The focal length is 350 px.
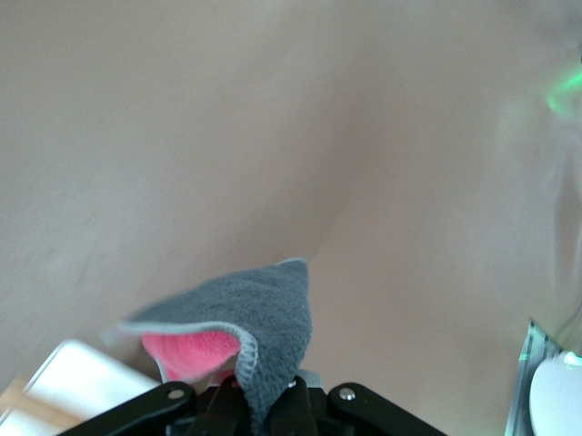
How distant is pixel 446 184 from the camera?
1.752 feet

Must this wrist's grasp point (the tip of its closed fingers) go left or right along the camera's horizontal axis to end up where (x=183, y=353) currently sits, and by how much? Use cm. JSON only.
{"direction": "left", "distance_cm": 5.2}

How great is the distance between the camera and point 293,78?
44.7 cm

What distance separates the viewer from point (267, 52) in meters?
0.44

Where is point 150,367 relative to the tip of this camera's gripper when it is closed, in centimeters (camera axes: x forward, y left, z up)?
(12.3, 10.7, -5.7)

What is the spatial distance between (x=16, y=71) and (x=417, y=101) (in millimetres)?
509

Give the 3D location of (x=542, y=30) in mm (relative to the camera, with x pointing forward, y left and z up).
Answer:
(886, -629, 486)

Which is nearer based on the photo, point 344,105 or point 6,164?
point 6,164

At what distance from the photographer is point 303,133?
0.43m

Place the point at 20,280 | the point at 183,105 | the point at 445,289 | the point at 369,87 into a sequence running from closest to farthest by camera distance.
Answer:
the point at 20,280 → the point at 183,105 → the point at 445,289 → the point at 369,87

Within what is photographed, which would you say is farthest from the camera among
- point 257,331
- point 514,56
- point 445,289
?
point 514,56

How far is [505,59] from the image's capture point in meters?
0.74

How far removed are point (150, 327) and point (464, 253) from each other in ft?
1.44

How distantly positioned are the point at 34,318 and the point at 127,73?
0.780 ft

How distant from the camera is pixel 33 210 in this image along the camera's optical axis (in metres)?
0.28

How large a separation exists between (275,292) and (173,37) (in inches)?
13.30

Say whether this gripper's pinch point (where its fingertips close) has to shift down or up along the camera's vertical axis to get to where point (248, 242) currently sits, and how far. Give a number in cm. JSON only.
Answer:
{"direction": "up", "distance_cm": 4.2}

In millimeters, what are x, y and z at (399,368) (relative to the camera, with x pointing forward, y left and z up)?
(402, -121, -168)

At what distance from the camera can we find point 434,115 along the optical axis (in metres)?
0.57

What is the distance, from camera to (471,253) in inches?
20.38

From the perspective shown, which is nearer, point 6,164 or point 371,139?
point 6,164

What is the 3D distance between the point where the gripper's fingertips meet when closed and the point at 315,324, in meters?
0.21

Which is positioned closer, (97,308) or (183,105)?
(97,308)

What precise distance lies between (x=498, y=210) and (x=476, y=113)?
0.18m

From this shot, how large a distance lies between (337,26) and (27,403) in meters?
0.55

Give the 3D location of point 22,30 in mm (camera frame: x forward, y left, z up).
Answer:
(311, 241, 170)

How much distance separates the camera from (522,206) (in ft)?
2.04
